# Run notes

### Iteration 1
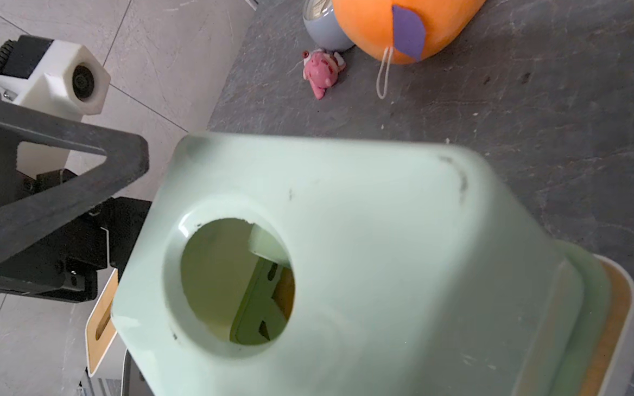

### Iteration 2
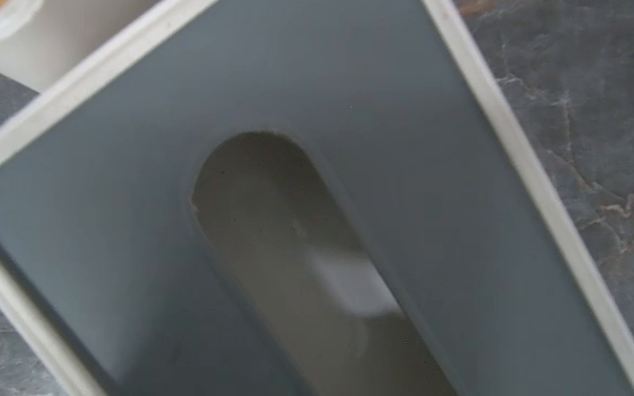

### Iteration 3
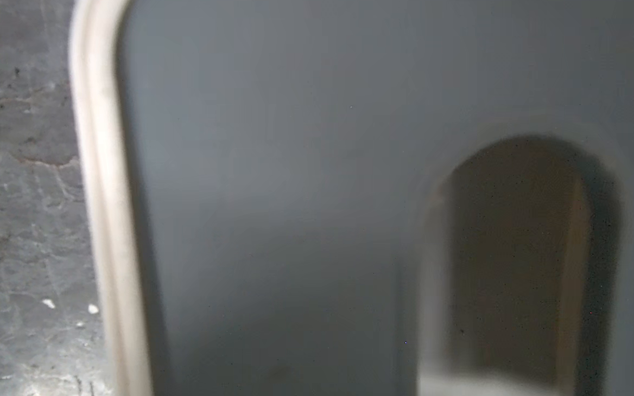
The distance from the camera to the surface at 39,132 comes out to 4.0in.
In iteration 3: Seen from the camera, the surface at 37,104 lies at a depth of 4.0in.
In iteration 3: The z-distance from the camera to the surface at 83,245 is 4.1in.
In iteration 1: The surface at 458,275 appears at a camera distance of 3.2in.
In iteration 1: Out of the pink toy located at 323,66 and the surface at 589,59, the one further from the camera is the pink toy located at 323,66.
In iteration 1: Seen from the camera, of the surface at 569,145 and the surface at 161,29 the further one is the surface at 161,29.
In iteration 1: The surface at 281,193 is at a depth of 4.8in.
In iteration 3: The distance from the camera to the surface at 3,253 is 4.0in.
